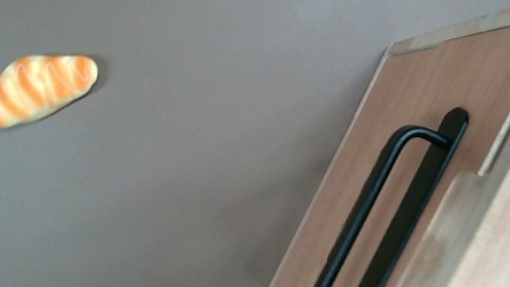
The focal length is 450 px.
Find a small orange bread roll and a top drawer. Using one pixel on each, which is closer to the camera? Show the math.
Small orange bread roll: at (36, 88), depth ≈ 46.6 cm
Top drawer: at (484, 70), depth ≈ 27.5 cm
Compare the depths: 27.5 < 46.6
Answer: top drawer
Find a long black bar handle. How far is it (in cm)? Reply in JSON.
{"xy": [351, 234], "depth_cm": 27.1}
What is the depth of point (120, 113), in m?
0.51
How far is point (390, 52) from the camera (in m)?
0.51
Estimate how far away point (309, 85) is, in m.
0.52
